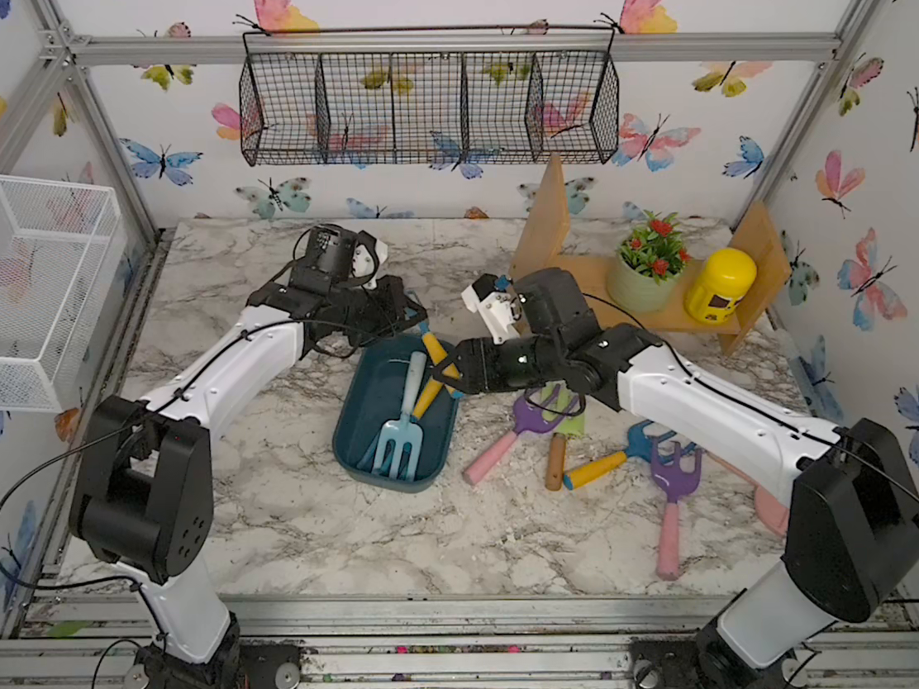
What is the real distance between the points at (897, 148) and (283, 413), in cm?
95.0
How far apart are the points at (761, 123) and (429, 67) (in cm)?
58.8
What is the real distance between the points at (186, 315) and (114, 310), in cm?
17.8
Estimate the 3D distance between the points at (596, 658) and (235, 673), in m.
0.433
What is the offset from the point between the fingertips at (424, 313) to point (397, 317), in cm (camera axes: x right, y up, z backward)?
-3.4, -0.1, 10.9
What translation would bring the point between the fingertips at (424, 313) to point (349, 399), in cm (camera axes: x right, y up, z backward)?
-11.1, -12.9, -4.8
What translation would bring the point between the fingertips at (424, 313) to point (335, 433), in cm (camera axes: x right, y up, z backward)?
-12.7, -17.2, -1.5
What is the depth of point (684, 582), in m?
0.827
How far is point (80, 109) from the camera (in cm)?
101.4
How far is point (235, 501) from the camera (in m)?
0.897
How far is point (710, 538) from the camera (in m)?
0.862
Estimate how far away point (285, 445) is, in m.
0.947
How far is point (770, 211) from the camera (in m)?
1.175
